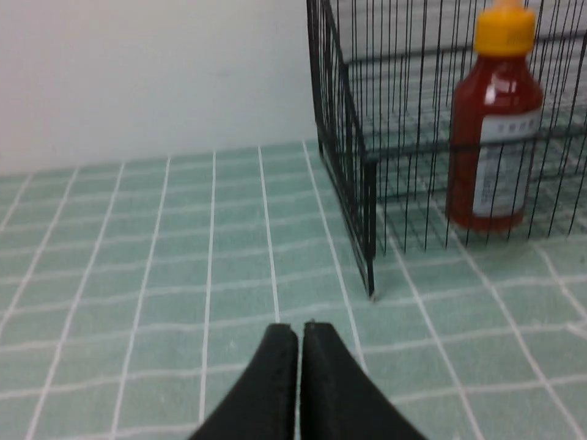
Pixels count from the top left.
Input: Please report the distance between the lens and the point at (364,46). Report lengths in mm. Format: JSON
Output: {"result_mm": 571}
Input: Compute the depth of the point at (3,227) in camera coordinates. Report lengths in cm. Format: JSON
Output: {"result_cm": 49.4}
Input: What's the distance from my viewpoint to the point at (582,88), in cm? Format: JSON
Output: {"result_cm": 61.2}
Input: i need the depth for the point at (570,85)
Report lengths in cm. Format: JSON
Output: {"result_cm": 60.9}
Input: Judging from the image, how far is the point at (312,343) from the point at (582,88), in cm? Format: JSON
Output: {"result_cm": 62.0}
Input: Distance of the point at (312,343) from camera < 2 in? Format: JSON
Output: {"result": false}
